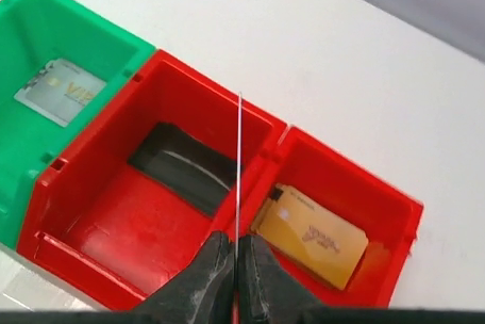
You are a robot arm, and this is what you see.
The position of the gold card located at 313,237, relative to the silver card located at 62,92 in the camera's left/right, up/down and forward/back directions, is 0.22 meters right, 0.13 meters down and 0.03 meters back.
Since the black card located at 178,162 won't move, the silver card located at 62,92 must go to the right in the image to meet it.
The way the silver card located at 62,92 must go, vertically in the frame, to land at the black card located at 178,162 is down.
